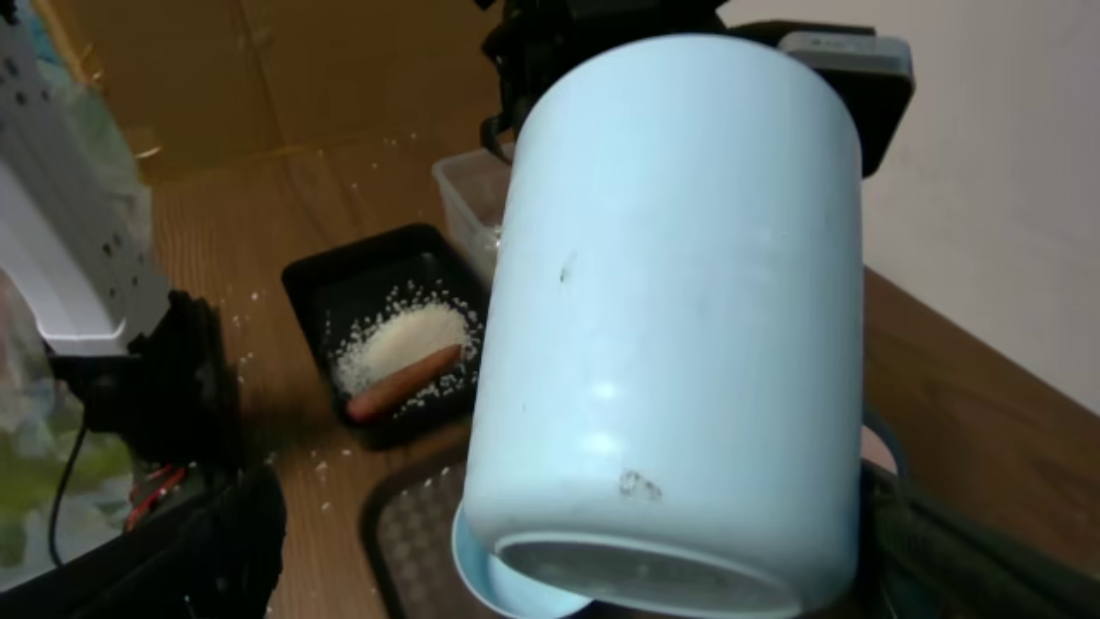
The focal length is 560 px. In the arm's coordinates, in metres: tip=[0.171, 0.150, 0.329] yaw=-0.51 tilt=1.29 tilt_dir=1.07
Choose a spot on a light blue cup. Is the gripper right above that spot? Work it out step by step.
Light blue cup: at (513, 594)
Where the gripper would land: (543, 511)
Gap right in the picture: about -0.031 m
Gap up in the picture: about 0.121 m, ignoring height (the point only appears below the landing spot because of the viewpoint)
Picture right, in the arm's axes = (cos(yaw), sin(yaw)) = (cos(-0.51), sin(-0.51)) = (0.873, -0.488)
Picture up, in the arm's axes = (-sin(yaw), cos(yaw)) = (0.488, 0.873)
Move = gap right * picture right + gap up * picture up = -0.031 * (0.873, -0.488) + 0.121 * (0.488, 0.873) = (0.032, 0.121) m
New position = tip + move = (0.171, 0.150) + (0.032, 0.121) = (0.203, 0.271) m
Length of the move = sqrt(0.032^2 + 0.121^2) = 0.125 m
Lined up (within 0.02 m)? 0.125 >= 0.02, so no
